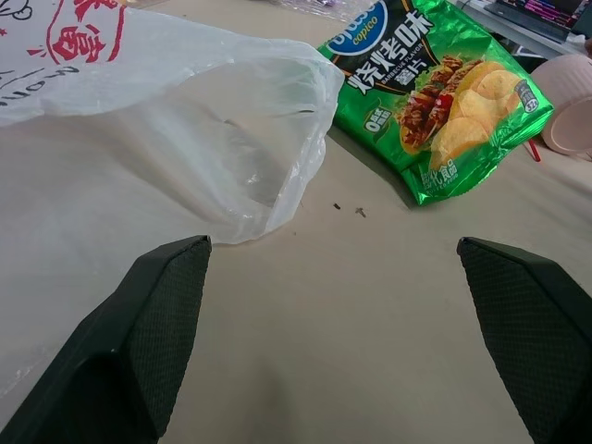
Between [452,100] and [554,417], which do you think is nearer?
[554,417]

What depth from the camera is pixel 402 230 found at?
0.204m

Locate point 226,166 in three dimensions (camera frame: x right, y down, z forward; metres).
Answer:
(-0.037, -0.031, 0.190)

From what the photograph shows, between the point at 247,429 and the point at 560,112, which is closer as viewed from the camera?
the point at 247,429

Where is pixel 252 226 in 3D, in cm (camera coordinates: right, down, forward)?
(-2.1, 0.1, 17.1)

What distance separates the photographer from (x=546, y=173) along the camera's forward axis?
1.017 feet

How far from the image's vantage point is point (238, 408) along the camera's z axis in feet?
0.358

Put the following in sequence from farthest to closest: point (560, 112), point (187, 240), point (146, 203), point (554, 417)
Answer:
point (560, 112) > point (146, 203) > point (187, 240) > point (554, 417)

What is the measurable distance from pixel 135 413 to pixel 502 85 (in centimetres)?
26.5

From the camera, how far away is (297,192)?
0.187m

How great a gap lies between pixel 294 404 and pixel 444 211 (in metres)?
0.158

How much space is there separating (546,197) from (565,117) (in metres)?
0.112

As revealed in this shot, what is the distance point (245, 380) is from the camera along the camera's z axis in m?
0.116

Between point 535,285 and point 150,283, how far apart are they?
2.93 inches

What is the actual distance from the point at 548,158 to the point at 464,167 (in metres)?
0.166

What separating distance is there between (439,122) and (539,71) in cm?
21.6

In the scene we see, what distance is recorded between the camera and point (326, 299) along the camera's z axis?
0.507ft

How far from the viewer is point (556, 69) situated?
0.351 m

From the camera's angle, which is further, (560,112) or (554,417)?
(560,112)

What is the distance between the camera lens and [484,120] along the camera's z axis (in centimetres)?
23.1

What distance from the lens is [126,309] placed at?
64 millimetres

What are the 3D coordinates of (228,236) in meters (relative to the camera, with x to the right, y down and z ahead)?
(-0.031, 0.005, 0.163)

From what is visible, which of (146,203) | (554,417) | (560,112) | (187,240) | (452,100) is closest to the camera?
(554,417)
